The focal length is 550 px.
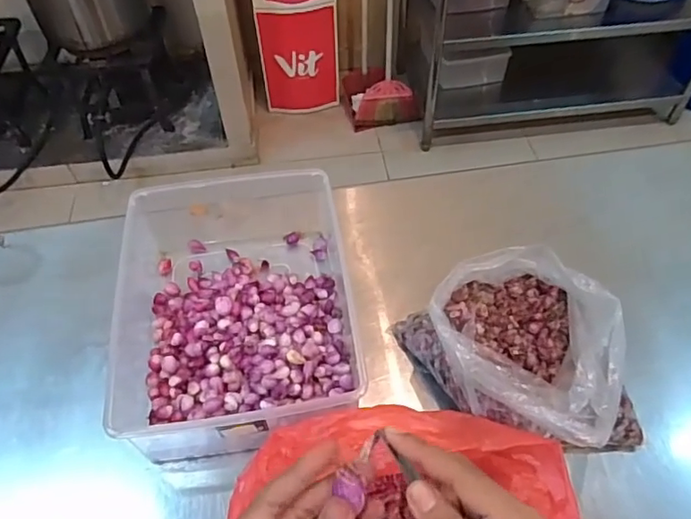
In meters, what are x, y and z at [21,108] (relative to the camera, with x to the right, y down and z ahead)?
(-1.234, -0.574, 2.098)

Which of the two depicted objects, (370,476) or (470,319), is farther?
(470,319)

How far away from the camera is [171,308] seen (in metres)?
0.779

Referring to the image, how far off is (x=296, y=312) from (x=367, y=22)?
1.727 meters

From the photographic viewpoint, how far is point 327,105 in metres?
2.229

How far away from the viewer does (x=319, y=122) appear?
7.315 feet

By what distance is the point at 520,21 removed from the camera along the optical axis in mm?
1901

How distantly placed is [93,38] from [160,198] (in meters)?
1.297

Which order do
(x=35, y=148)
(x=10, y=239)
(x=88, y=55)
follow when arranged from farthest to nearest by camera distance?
(x=35, y=148) > (x=88, y=55) > (x=10, y=239)

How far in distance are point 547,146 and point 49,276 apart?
1.885m

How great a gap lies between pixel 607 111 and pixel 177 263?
1.936 metres

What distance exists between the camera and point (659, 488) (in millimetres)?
641

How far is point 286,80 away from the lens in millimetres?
2146

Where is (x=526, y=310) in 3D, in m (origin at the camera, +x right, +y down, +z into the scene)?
(0.232, 0.065, 0.708)

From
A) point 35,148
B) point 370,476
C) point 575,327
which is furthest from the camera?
point 35,148

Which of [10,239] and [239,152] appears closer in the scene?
[10,239]

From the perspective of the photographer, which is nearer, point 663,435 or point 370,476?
point 370,476

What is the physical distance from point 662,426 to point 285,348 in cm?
48.7

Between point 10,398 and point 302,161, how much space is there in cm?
155.7

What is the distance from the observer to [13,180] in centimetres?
196.7

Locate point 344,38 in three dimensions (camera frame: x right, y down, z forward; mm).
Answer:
(-6, -927, 2310)

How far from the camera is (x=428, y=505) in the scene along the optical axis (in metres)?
0.298

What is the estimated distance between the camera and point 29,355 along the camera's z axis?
749 millimetres
